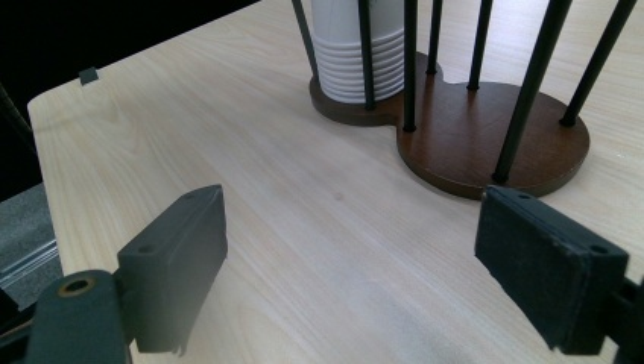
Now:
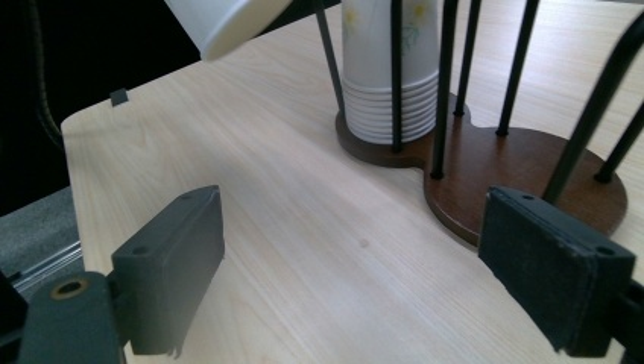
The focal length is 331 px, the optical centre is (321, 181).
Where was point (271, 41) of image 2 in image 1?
[245, 16]
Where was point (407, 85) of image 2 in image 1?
[377, 39]
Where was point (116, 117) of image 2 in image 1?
[86, 96]
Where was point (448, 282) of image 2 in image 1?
[421, 226]
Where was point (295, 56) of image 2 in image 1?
[270, 29]
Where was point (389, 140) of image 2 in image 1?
[362, 98]
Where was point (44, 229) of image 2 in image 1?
[22, 227]
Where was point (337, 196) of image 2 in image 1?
[312, 155]
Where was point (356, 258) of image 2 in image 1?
[330, 210]
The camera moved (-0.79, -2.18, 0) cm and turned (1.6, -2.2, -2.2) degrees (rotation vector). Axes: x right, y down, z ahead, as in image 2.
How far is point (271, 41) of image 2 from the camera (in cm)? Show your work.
Match in image 1: (245, 16)
Lens distortion: small
Corrected for the turn = (245, 16) rotated by (-1.6, 2.2, 2.2) degrees = (265, 26)
Disparity in y = 26 - 41 = -15 px
Pixels from centre = 26 - 181 = -155 px
Depth = (focal length * move down - pixels from centre * move ahead) / disparity = (331 * (-2.18) - (-155) * 0) / (-15) = (-721.58 - 0) / (-15) = -721.58 / (-15) = 48.1 cm
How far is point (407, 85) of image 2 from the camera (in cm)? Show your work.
Match in image 1: (377, 39)
Lens distortion: small
Corrected for the turn = (377, 39) rotated by (-1.6, 2.2, 2.2) degrees = (395, 51)
Disparity in y = 51 - 85 = -34 px
Pixels from centre = 51 - 181 = -130 px
Depth = (focal length * move down - pixels from centre * move ahead) / disparity = (331 * (-2.18) - (-130) * 0) / (-34) = (-721.58 - 0) / (-34) = -721.58 / (-34) = 21.2 cm
